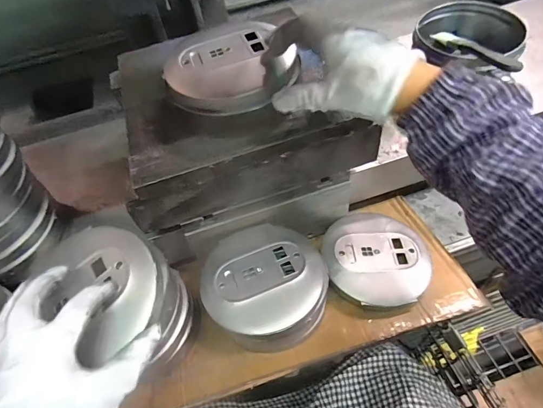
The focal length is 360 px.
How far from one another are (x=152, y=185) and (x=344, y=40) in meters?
0.216

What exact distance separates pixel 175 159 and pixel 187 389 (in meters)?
0.256

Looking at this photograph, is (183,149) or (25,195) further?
(25,195)

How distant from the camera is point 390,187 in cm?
55.4

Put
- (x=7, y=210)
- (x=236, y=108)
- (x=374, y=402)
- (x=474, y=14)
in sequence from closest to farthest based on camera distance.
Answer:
(x=236, y=108)
(x=7, y=210)
(x=474, y=14)
(x=374, y=402)

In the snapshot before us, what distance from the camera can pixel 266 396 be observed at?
24.30 inches

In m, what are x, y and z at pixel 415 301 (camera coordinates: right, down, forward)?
(0.168, 0.114, 0.418)

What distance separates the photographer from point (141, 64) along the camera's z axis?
455mm

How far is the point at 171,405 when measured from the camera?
0.388 metres

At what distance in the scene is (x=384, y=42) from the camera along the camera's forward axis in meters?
0.295

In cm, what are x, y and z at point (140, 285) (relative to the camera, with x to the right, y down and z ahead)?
(-10.9, 6.7, 29.2)

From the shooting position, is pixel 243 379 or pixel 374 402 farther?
pixel 374 402

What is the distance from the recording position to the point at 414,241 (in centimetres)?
46.0

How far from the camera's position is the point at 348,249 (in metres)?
0.454

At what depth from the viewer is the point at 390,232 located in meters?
0.472

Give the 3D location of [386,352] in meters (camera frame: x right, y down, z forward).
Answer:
(0.209, 0.270, 0.645)

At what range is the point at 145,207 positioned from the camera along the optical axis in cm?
36.9

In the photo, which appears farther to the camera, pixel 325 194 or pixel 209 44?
pixel 325 194

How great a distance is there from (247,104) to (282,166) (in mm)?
77

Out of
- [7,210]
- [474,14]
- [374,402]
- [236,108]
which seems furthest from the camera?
[374,402]

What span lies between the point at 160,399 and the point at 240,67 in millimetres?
364

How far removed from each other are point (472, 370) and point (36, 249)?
2.360 ft

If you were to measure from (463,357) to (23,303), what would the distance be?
69.5 cm
